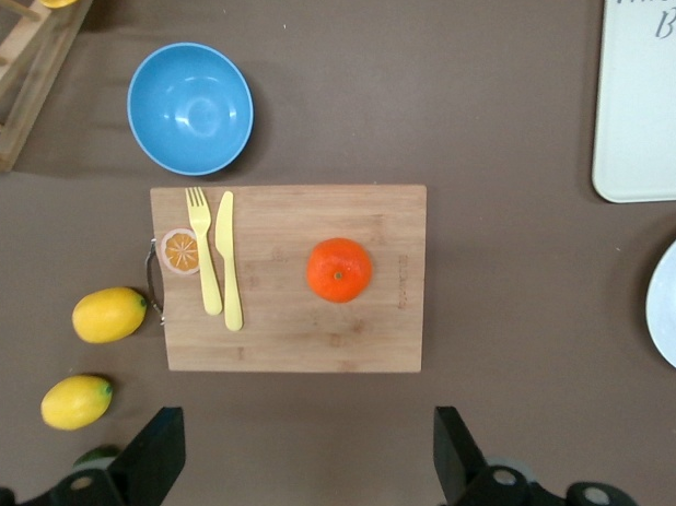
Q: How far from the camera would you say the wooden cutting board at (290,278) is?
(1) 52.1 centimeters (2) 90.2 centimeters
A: 1
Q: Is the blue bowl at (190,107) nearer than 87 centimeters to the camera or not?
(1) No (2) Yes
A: 2
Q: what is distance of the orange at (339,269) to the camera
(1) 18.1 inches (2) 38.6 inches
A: 1
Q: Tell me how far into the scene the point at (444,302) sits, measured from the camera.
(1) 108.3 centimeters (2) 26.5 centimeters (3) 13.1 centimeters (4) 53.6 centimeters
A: 4
